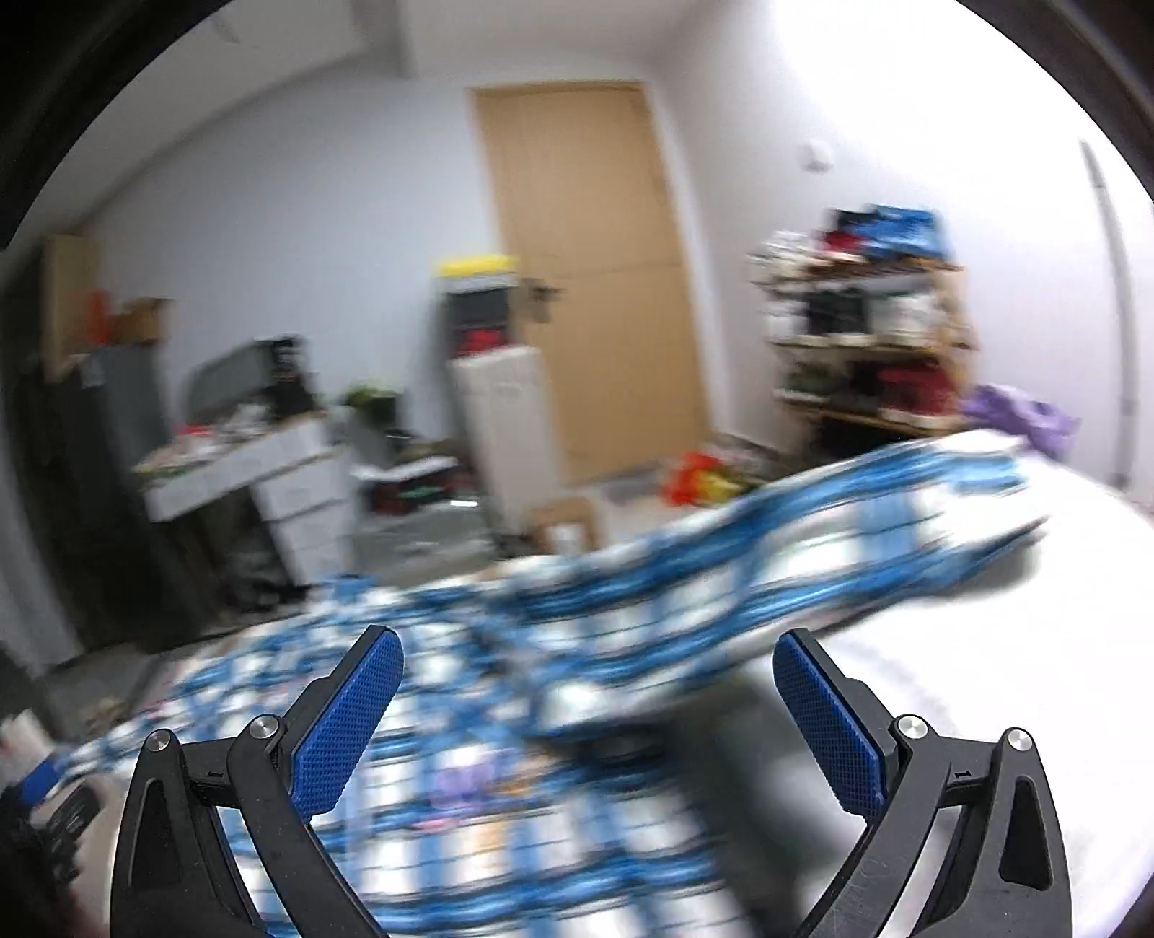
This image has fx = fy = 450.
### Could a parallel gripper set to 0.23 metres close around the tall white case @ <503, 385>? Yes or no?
no

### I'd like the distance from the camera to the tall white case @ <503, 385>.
149.8 centimetres

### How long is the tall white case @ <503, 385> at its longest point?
58.5 centimetres

